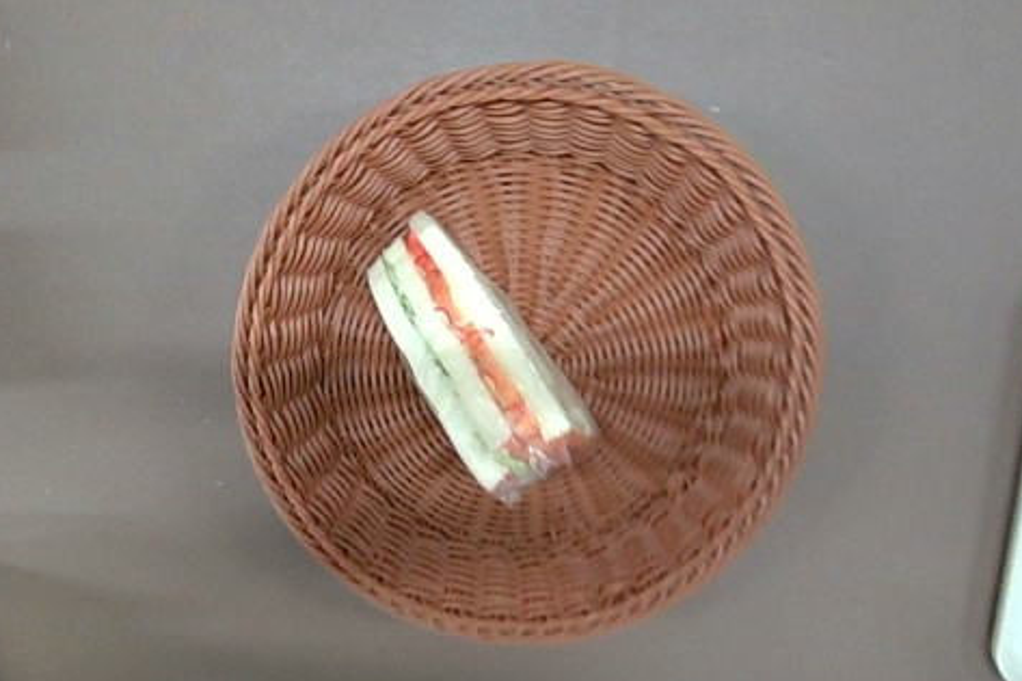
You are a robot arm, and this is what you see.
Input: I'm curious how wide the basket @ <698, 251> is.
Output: About 29 cm.
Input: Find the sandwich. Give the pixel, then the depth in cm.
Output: <476, 359>, 37 cm
